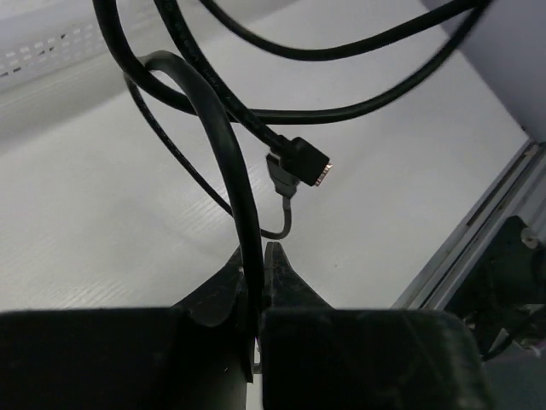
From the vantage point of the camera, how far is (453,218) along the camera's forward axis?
43.7 cm

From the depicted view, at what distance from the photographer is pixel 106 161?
311 millimetres

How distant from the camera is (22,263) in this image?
270mm

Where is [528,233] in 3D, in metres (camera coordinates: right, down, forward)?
(0.352, 0.033, 0.459)

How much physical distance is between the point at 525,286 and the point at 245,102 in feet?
1.232

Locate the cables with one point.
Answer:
[229, 136]

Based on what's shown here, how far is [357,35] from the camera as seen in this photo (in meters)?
0.462

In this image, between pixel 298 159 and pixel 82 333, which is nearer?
pixel 82 333

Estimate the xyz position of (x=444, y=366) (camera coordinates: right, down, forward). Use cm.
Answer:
(1.6, 1.4, 3.1)

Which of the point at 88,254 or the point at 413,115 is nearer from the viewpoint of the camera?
the point at 88,254

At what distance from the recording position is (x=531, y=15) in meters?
0.484

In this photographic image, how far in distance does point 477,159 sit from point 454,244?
0.476 ft

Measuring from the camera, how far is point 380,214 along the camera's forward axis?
1.308ft

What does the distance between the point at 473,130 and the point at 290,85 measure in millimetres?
292

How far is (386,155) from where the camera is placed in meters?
0.425

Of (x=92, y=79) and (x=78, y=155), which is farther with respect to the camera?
(x=92, y=79)

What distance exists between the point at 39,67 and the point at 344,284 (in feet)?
1.165

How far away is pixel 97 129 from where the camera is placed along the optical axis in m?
0.316
